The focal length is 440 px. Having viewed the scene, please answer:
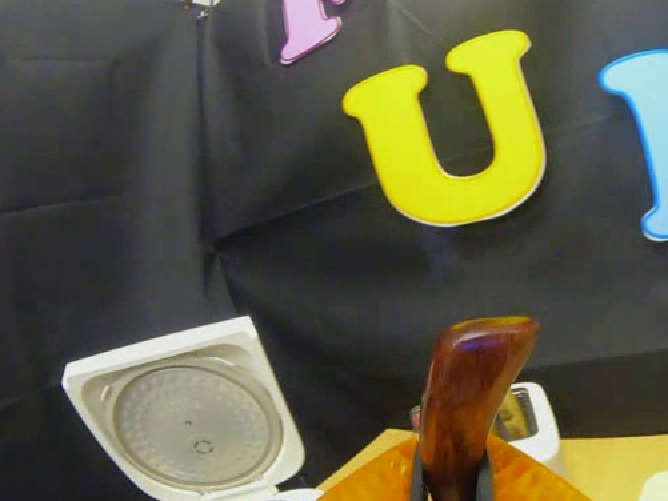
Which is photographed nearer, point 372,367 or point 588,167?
point 588,167

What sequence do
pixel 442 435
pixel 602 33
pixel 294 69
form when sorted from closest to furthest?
1. pixel 442 435
2. pixel 602 33
3. pixel 294 69

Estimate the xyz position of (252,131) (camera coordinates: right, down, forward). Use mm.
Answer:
(-204, -314, 973)

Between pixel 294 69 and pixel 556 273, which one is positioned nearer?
pixel 556 273

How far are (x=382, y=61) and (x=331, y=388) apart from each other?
0.763m

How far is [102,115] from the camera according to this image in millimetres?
976

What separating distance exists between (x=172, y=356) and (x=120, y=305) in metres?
0.691

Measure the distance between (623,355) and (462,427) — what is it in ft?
1.939

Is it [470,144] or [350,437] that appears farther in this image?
[350,437]

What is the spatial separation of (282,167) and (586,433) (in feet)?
2.740

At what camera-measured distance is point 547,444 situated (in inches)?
15.12

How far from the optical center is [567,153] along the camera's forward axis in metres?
0.541

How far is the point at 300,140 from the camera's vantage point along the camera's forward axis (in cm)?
86.4

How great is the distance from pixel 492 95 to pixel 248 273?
702 mm

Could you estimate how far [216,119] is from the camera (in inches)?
42.51

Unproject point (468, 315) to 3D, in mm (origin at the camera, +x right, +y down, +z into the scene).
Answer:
(219, 122, 673)

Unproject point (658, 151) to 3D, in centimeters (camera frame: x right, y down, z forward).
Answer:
(44.2, -16.6, 45.9)

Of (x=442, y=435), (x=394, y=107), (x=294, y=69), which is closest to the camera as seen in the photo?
(x=442, y=435)

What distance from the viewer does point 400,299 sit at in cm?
75.4

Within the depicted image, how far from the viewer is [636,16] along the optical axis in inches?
16.93

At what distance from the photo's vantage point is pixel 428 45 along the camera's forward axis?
25.34 inches

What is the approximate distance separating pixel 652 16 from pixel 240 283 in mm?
1062

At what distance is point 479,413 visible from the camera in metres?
0.096
